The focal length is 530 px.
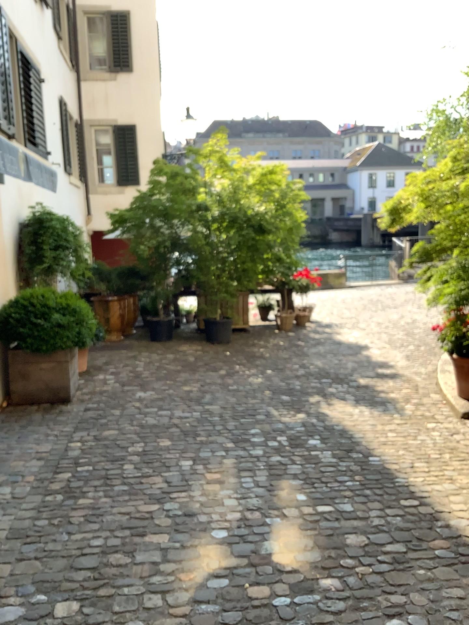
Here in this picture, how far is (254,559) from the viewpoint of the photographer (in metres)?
2.53

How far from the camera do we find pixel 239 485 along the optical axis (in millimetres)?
3340

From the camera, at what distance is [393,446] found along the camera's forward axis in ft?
13.2

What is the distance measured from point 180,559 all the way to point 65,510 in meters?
0.86

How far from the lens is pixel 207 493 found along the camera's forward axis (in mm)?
3236

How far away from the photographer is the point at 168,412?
4.87 metres

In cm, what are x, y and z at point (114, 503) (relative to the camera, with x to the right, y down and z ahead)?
(-71, 113, 310)

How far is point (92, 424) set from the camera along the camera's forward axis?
14.8ft

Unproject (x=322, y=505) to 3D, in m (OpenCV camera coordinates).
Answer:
(0.51, 1.13, 3.07)

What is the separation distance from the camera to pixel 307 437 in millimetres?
4227

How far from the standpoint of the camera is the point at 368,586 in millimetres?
2330

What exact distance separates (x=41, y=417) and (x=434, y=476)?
10.7 feet

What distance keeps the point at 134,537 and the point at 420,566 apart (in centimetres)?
141

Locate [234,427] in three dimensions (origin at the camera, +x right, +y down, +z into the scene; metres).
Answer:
(-0.01, 0.99, 4.47)

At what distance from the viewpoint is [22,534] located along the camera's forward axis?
278 cm
